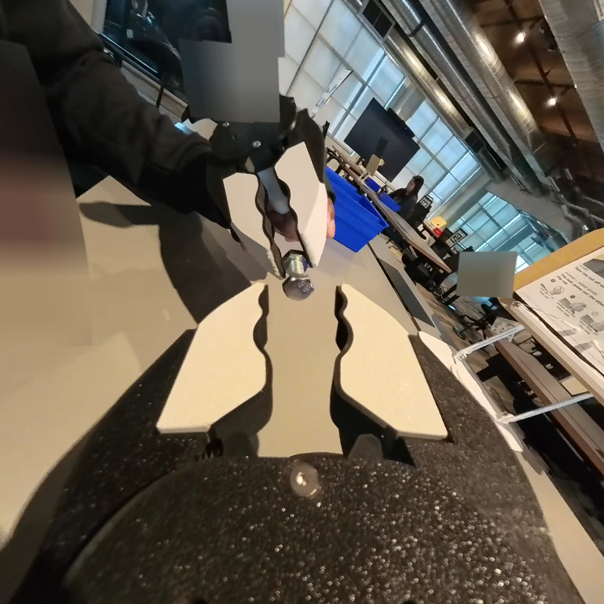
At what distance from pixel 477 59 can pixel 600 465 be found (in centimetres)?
507.8

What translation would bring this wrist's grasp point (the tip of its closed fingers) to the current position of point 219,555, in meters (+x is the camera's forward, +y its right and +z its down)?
(-0.103, -0.012, 0.050)

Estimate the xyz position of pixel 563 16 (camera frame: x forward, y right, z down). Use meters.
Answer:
(2.012, 2.077, -2.269)

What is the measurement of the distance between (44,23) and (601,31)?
3.572m

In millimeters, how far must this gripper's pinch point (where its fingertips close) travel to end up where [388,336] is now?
66

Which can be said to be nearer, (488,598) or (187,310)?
(488,598)

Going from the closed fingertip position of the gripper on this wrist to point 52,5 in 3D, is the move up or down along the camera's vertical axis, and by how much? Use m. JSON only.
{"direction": "up", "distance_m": 0.249}

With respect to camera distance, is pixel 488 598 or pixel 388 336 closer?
pixel 488 598

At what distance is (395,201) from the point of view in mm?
3701

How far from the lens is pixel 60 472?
0.397 feet

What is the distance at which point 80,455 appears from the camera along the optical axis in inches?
4.90

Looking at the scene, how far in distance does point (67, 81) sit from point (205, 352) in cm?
34.5

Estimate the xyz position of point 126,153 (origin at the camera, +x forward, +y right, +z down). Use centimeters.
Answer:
(27.5, -19.0, -16.1)

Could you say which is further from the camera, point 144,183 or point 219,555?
point 144,183

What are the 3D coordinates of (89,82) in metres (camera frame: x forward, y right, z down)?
(0.253, -0.212, -0.219)

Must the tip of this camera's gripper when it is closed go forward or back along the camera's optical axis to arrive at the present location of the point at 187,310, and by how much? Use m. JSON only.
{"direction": "forward", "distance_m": 0.085}

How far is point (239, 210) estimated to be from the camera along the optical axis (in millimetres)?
180

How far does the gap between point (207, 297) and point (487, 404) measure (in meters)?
0.529

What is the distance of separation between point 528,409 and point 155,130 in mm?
2253

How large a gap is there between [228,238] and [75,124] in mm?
184

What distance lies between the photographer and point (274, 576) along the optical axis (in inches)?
1.49

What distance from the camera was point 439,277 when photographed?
2.917 m

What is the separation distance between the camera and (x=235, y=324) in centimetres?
9.3

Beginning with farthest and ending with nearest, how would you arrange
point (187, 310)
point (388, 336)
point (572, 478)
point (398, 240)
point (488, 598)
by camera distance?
point (398, 240), point (572, 478), point (187, 310), point (388, 336), point (488, 598)

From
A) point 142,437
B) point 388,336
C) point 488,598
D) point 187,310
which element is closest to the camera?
point 488,598

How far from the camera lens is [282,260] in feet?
0.553

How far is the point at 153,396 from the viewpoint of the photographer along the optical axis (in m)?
0.068
